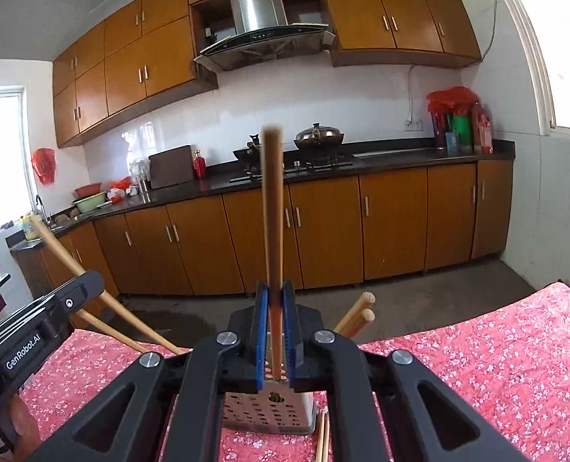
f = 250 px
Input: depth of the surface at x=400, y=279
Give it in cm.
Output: 148 cm.
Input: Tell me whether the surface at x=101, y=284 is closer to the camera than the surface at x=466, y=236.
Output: Yes.
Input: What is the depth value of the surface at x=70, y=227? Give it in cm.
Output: 126 cm.
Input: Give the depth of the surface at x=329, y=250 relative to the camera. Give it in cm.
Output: 139 cm.
